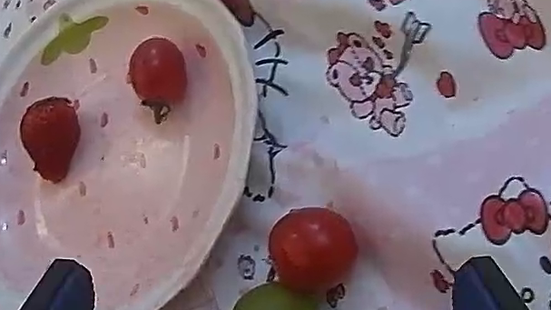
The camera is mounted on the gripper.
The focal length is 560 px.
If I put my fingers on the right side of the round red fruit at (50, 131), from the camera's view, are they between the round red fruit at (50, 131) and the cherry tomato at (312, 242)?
Yes
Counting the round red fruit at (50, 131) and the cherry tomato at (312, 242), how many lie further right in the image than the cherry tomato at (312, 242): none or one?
None
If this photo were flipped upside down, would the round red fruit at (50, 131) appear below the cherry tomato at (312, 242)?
Yes
